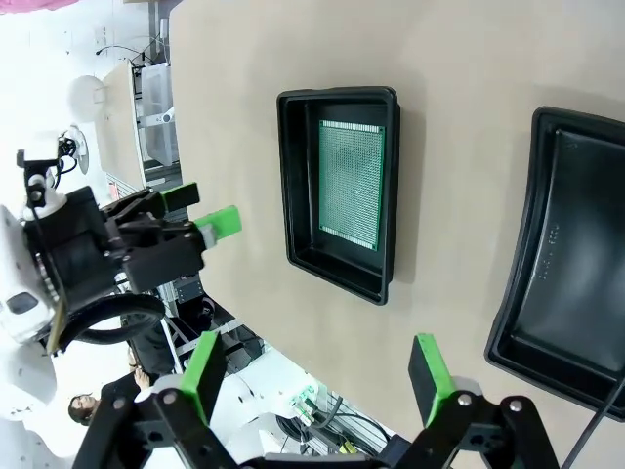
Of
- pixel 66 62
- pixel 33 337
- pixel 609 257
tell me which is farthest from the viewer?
pixel 66 62

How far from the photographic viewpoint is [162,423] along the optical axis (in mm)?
87

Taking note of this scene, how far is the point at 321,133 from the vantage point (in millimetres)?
340

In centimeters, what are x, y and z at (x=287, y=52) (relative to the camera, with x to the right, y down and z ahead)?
(-2.6, -20.7, 33.8)

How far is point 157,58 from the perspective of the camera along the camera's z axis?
2.62m

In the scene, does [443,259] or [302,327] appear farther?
[302,327]

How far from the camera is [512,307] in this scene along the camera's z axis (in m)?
0.22

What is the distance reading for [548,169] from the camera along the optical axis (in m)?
0.19

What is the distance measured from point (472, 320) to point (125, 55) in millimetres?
3349

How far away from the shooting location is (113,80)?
139.1cm

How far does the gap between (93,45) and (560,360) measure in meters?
3.42

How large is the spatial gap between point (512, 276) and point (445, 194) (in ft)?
0.29

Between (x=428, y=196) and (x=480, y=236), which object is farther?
(x=428, y=196)

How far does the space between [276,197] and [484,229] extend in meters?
0.26

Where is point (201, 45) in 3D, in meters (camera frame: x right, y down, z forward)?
(-0.169, -0.306, 0.461)

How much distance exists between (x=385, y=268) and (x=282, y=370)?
0.53 metres

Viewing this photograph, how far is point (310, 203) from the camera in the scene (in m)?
0.38

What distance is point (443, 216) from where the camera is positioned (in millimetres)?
271

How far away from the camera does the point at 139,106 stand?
5.777 feet

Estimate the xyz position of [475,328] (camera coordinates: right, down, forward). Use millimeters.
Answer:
(143, 74, 277)

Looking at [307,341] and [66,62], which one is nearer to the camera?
[307,341]

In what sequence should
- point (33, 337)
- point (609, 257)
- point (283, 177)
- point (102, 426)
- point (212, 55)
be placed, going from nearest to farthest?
point (102, 426), point (609, 257), point (33, 337), point (283, 177), point (212, 55)

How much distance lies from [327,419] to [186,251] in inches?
23.97
